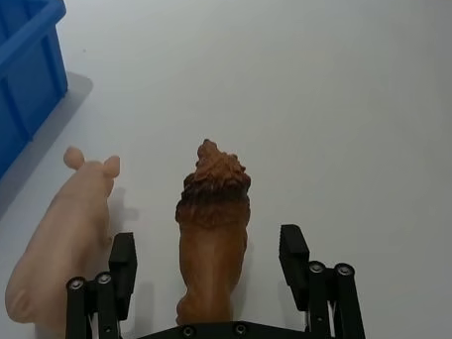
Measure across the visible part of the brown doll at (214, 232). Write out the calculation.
Actual span: about 2.7 cm
Endpoints: (181, 232), (246, 233)
Span in pixels = sqrt((246 - 181)^2 + (233 - 232)^2) = 65 px
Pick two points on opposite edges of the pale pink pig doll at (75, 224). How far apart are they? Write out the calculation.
Actual span: about 7.8 cm
Endpoints: (33, 321), (102, 164)
Span in pixels = sqrt((102 - 33)^2 + (321 - 164)^2) = 171 px
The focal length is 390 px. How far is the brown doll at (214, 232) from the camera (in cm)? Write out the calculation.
Distance from the camera = focal length * actual span / span in pixels = 390 * 2.7 / 65 = 16.2 cm
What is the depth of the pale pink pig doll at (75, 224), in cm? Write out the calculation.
Distance from the camera = focal length * actual span / span in pixels = 390 * 7.8 / 171 = 17.8 cm
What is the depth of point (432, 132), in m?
0.287
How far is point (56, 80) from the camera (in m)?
0.283
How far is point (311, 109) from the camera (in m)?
0.301
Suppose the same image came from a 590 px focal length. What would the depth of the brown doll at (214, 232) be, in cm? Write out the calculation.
Distance from the camera = focal length * actual span / span in pixels = 590 * 2.7 / 65 = 24.5 cm
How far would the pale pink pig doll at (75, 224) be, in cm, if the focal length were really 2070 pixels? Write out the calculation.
Distance from the camera = focal length * actual span / span in pixels = 2070 * 7.8 / 171 = 94.4 cm
